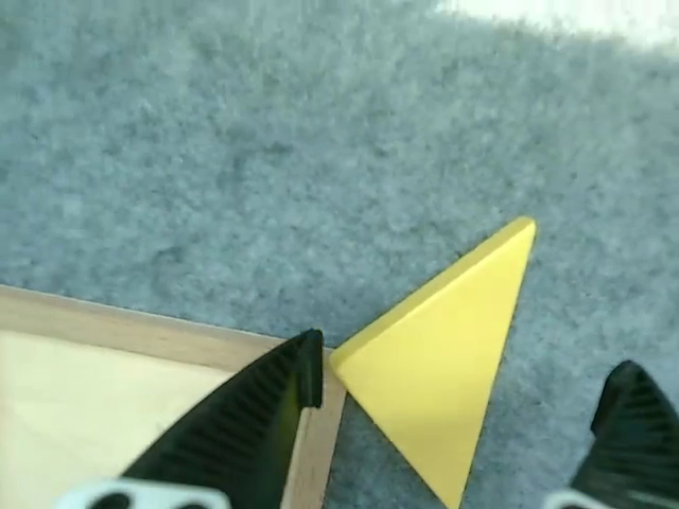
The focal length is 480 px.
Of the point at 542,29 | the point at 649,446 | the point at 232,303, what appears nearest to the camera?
the point at 649,446

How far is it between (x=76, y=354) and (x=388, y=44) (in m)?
0.131

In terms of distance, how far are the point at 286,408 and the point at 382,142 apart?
0.075 meters

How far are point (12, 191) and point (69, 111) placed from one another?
0.030m

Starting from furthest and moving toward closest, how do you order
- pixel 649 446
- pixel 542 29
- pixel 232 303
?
pixel 232 303 → pixel 542 29 → pixel 649 446

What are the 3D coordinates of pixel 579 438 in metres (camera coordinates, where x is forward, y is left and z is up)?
(0.152, -0.072, -0.058)

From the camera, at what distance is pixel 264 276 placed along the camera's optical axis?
0.472 ft

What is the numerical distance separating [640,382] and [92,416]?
0.156 meters

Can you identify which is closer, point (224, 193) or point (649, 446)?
point (649, 446)

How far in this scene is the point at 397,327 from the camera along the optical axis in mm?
137

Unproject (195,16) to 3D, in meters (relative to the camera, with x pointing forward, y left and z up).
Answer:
(0.127, 0.041, 0.063)

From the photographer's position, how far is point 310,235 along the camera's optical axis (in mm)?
140

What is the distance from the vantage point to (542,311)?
14.3 cm

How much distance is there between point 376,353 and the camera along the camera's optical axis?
13.9 centimetres

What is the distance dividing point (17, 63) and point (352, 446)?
15.1 centimetres

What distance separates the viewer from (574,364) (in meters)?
0.146

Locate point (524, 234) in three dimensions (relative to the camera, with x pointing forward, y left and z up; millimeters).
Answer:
(131, -47, 5)

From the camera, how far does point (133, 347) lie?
5.65 inches

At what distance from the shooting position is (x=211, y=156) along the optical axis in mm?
136

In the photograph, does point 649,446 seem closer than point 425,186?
Yes

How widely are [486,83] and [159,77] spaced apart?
8.9 centimetres

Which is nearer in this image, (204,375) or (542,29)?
(542,29)

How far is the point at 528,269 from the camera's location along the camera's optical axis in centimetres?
14.0
